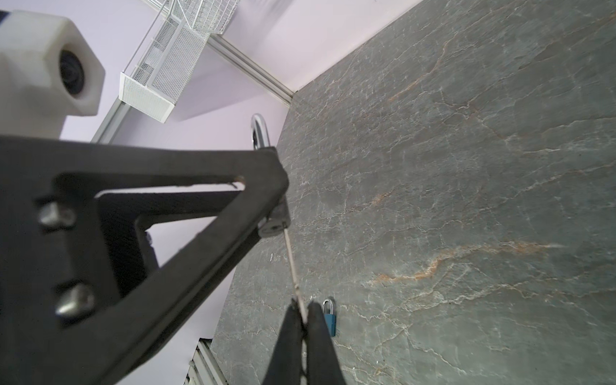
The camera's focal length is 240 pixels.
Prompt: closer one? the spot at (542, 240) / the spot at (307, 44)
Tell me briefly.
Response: The spot at (542, 240) is in front.

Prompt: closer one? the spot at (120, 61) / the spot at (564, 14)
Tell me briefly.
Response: The spot at (564, 14) is in front.

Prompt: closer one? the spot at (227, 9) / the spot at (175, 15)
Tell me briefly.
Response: The spot at (227, 9) is in front.

